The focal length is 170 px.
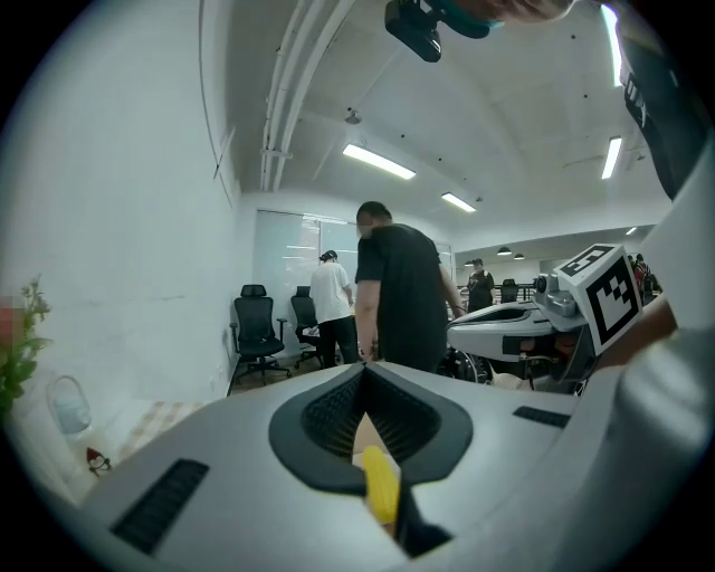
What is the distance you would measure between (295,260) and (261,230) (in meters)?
0.727

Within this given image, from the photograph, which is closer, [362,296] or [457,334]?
[457,334]

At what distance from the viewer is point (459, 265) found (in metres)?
4.796

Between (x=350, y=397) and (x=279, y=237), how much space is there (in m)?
2.888

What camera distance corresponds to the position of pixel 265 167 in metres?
1.853

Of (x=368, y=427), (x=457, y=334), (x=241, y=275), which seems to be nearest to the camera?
(x=457, y=334)

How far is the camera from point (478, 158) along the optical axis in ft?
8.696

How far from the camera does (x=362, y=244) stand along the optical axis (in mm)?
704

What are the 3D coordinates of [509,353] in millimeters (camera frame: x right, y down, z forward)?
(155, 73, 133)

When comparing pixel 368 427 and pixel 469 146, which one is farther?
pixel 469 146

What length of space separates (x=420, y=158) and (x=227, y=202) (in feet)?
11.292

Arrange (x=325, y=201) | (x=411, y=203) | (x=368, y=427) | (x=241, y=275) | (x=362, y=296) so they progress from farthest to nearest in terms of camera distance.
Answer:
(x=411, y=203), (x=325, y=201), (x=241, y=275), (x=362, y=296), (x=368, y=427)

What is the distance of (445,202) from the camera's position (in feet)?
12.807

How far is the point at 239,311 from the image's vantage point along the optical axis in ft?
6.217

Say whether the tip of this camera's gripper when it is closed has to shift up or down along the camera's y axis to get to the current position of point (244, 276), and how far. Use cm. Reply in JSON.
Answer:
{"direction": "up", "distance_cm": 15.2}

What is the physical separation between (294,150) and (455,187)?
3.705 metres

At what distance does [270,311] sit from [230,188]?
1667mm

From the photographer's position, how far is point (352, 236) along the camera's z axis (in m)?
3.214

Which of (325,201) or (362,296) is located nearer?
(362,296)

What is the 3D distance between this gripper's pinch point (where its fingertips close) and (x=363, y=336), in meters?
0.606

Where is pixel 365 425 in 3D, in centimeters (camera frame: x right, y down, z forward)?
(1.5, 36.5, 35.8)

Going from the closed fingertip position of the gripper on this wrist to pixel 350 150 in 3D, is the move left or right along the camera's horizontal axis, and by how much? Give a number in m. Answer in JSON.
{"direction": "left", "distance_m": 0.135}

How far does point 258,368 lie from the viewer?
71.13 inches

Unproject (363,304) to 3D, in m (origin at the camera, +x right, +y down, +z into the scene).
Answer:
(0.014, 0.086, 0.673)

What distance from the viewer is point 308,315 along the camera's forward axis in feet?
8.034

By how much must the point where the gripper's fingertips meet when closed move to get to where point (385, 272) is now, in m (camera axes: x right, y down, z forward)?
(0.094, -0.097, 0.550)

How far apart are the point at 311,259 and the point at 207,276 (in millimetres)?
1741
